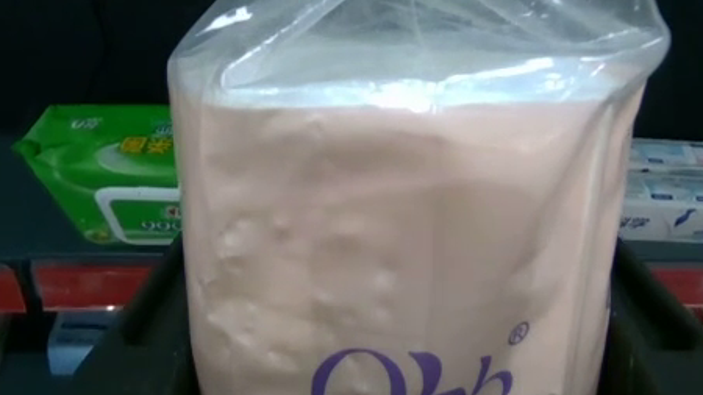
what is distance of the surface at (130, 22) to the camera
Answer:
approx. 55.6 cm
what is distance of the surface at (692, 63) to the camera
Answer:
approx. 63.3 cm
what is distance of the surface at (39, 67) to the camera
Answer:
approx. 53.3 cm
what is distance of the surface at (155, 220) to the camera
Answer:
approx. 35.2 cm
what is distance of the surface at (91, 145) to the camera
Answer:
approx. 32.9 cm
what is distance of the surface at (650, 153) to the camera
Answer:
approx. 45.5 cm
